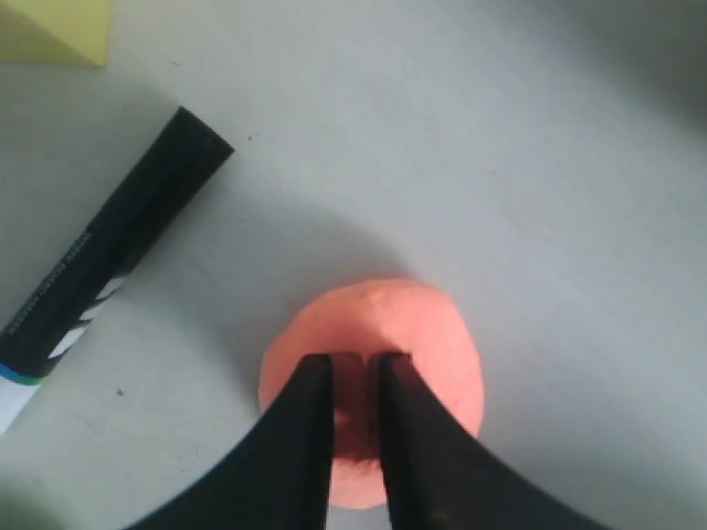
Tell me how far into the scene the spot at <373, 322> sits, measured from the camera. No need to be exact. 0.12 m
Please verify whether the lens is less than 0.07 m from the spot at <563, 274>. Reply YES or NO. NO
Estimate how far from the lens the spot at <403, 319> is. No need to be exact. 0.12 m
